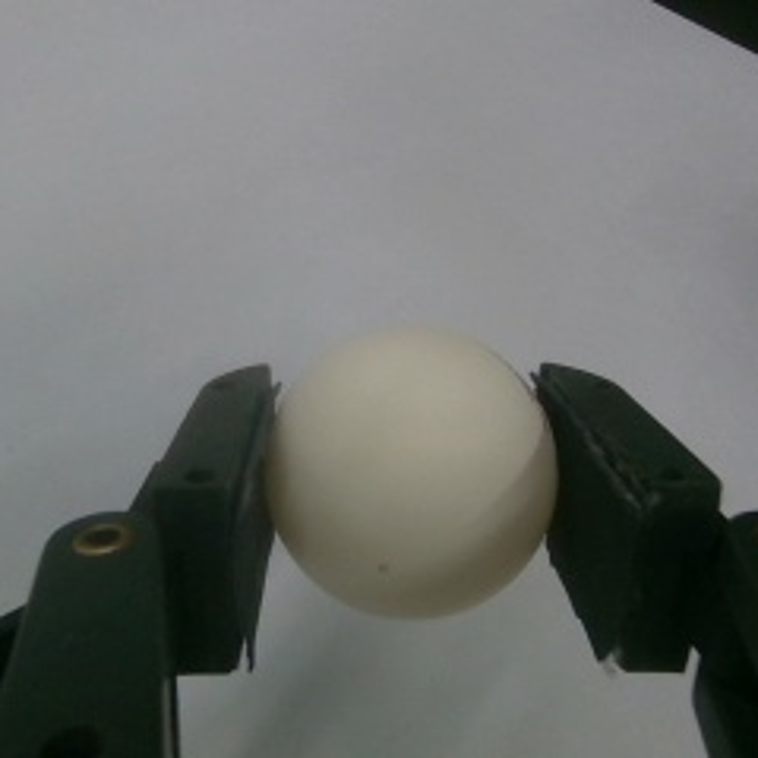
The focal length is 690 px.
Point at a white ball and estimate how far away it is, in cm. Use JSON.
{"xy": [409, 450], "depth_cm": 6.8}
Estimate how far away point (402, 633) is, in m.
0.153
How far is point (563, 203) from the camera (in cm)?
26.4
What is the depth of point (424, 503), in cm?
7.1
